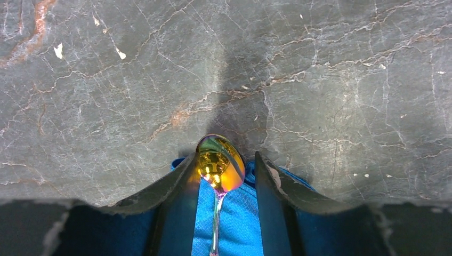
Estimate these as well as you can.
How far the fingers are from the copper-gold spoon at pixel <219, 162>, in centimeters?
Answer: 0.6
